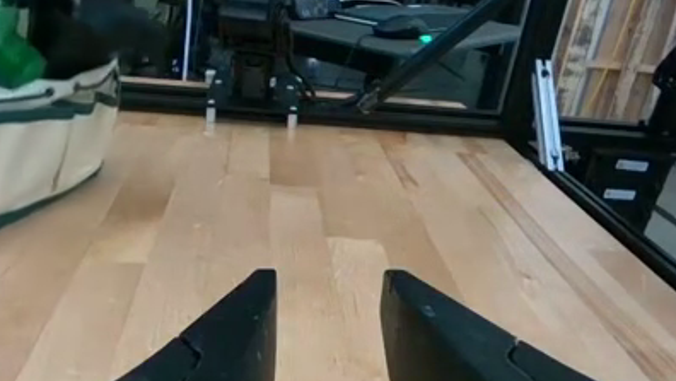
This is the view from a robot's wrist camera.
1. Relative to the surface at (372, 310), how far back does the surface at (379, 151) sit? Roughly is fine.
0.30 m
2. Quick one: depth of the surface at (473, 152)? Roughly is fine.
0.75 m
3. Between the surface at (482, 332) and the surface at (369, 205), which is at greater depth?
the surface at (369, 205)
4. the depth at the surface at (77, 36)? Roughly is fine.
0.39 m
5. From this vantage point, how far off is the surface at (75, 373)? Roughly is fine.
0.29 m
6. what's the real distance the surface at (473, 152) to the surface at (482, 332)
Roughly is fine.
0.69 m
